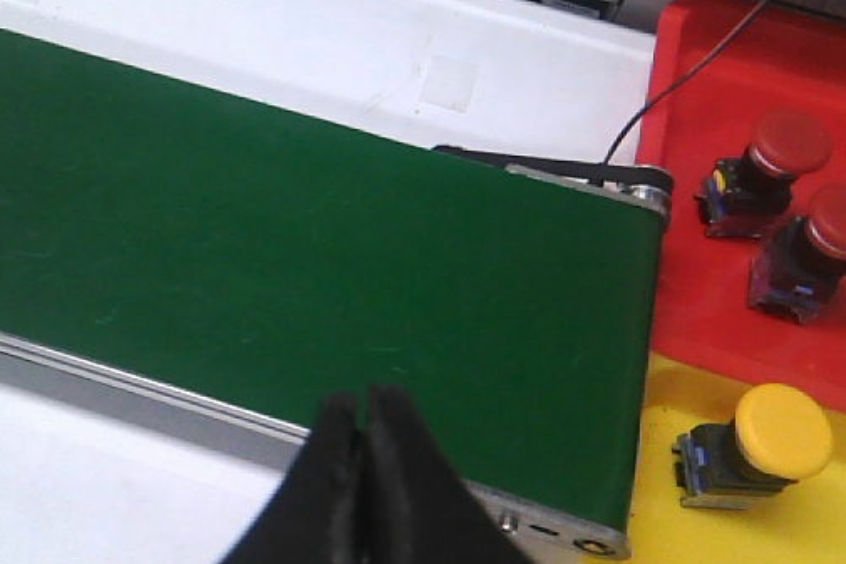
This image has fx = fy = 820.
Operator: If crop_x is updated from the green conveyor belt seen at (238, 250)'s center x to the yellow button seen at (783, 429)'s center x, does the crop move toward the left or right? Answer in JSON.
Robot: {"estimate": "right"}
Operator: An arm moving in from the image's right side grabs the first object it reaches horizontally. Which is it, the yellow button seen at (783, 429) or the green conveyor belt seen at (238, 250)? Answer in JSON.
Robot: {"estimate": "the yellow button"}
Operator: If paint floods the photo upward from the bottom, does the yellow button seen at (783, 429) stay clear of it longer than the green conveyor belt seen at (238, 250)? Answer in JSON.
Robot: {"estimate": "no"}
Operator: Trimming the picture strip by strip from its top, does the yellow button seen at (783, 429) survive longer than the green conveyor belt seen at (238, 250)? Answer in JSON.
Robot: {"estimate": "yes"}
